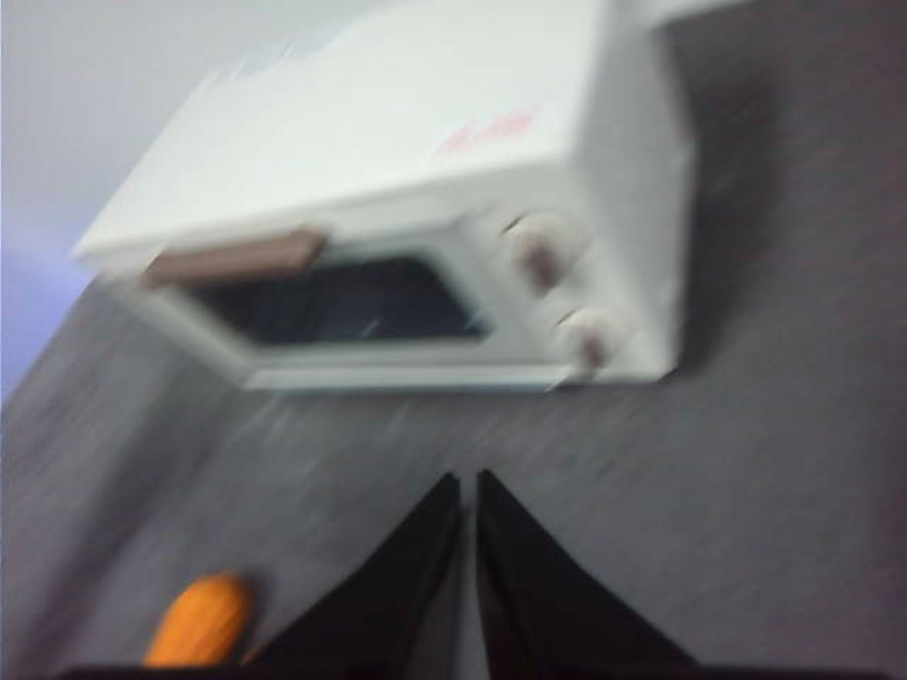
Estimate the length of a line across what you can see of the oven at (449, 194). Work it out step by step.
True size ≈ 39.8 cm
Endpoints: (112, 196), (689, 193)
Size in pixels = √((689 - 112)² + (196 - 193)²) = 577 px
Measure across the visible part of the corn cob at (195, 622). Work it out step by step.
True size ≈ 5.2 cm
Endpoints: (167, 608), (236, 643)
Size in pixels = √((236 - 167)² + (643 - 608)²) = 77 px
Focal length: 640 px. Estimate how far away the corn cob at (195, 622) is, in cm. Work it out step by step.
Distance from the camera = focal length × true size / size in pixels = 640 × 5.2 / 77 = 43.2 cm
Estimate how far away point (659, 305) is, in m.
0.35
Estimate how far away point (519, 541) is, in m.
0.09
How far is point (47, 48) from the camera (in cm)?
74.4
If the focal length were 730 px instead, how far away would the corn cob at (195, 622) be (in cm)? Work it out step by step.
Distance from the camera = focal length × true size / size in pixels = 730 × 5.2 / 77 = 49.3 cm
